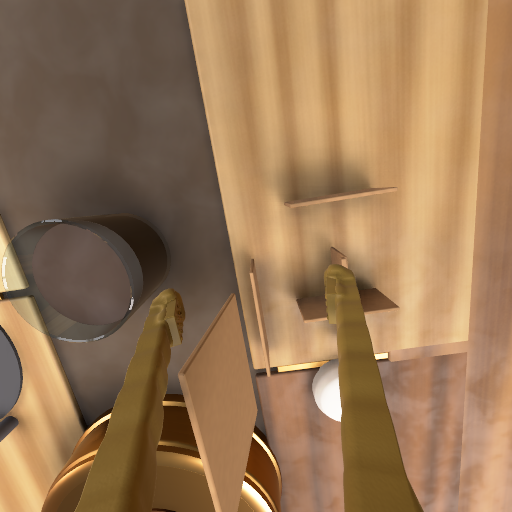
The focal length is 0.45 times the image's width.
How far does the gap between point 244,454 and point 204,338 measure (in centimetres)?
8.8

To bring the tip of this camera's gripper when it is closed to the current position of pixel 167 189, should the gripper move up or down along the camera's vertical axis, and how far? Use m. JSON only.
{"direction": "up", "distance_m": 0.088}

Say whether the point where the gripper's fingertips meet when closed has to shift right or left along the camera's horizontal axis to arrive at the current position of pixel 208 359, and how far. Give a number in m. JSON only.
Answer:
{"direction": "left", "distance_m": 0.020}

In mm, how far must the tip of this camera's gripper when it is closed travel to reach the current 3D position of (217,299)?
96

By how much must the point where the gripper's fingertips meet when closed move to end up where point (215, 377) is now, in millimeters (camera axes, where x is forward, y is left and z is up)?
(-54, 17, -33)

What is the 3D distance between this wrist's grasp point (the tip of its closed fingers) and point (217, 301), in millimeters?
97

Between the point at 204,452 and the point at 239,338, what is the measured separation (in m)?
0.07

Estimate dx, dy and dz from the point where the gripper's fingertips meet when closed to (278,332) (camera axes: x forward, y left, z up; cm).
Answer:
(8.7, -2.6, -5.5)

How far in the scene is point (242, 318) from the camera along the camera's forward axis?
26.2 cm

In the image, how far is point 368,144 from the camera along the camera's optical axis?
213 mm

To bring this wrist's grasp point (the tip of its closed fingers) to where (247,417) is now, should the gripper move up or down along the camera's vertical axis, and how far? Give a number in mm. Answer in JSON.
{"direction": "down", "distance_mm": 79}

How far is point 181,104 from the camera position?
21.3cm

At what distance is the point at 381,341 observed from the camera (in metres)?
0.26

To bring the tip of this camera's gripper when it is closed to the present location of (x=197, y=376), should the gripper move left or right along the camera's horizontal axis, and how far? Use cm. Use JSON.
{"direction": "left", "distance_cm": 2.2}

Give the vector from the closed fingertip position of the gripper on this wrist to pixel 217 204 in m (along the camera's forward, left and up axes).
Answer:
(0.062, 0.035, 0.074)

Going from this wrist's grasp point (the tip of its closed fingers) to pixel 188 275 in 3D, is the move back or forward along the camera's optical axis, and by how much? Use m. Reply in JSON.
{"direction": "forward", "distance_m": 0.079}

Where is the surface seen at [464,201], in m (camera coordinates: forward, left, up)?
(0.224, -0.190, 0.050)

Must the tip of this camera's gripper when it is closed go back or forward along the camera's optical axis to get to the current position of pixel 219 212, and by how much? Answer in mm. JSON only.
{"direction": "forward", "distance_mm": 63}

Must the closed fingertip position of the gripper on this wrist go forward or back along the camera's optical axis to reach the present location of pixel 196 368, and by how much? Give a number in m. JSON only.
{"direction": "back", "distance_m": 0.071}

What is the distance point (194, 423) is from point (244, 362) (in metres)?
0.07
